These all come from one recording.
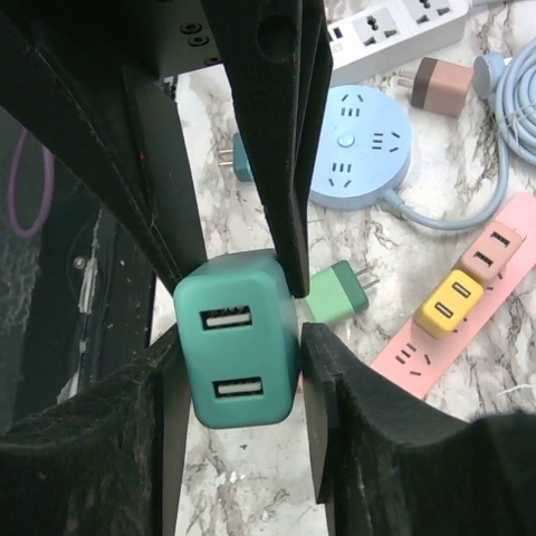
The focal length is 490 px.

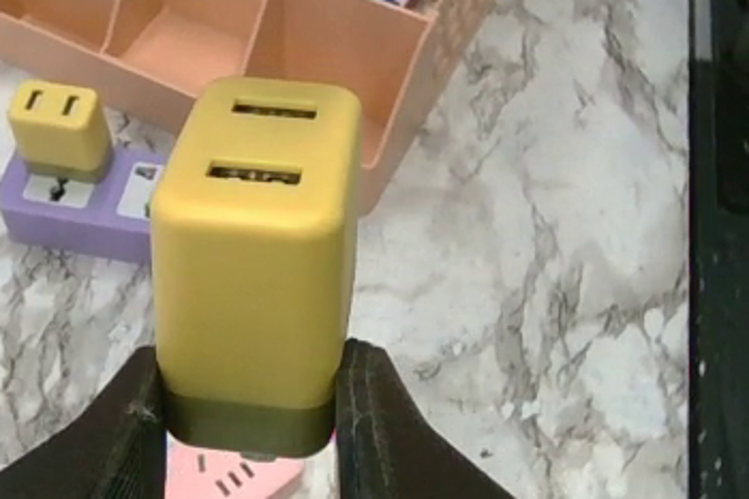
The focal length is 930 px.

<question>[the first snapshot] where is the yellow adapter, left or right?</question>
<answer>right</answer>
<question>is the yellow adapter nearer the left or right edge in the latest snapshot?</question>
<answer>left</answer>
